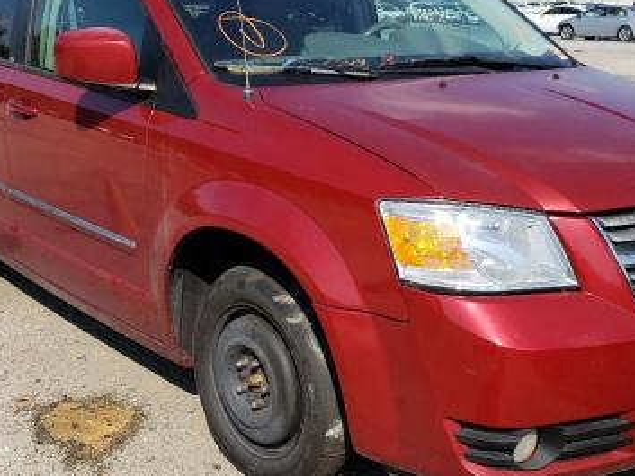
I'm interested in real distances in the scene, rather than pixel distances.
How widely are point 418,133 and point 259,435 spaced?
1.17m

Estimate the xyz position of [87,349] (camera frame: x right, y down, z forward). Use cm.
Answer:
(-108, 52, 441)

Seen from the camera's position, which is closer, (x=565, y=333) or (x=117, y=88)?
(x=565, y=333)

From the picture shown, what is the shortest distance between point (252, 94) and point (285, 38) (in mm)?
472

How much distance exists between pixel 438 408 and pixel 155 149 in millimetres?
1401

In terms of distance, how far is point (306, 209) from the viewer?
8.83 ft

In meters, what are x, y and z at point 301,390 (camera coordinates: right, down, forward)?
(-0.05, 0.47, 2.88)

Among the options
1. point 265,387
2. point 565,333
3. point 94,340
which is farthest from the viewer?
point 94,340

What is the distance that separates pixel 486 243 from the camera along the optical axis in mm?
2436

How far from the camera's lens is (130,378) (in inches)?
161

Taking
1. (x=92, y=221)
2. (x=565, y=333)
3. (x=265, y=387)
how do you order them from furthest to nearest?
(x=92, y=221) > (x=265, y=387) > (x=565, y=333)

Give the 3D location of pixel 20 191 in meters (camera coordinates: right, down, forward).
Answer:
(-1.32, -0.21, 4.20)

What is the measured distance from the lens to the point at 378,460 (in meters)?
2.69

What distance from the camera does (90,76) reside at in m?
3.19

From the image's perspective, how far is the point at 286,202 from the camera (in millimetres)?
2750

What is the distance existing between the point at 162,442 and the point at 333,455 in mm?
924

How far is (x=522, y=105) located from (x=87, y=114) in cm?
164

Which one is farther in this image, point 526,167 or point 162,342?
point 162,342

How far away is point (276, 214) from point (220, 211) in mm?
250

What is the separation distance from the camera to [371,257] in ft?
8.26

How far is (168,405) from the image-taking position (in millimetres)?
3837

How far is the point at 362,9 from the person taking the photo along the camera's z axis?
3738 mm

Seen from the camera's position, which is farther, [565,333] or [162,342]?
[162,342]
